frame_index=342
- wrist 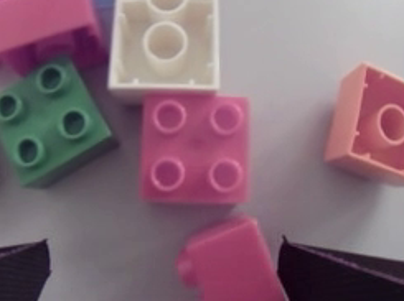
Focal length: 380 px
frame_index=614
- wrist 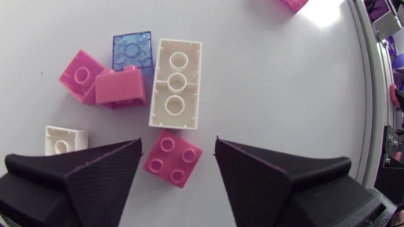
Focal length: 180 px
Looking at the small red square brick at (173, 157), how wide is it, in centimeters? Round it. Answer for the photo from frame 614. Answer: 3 cm
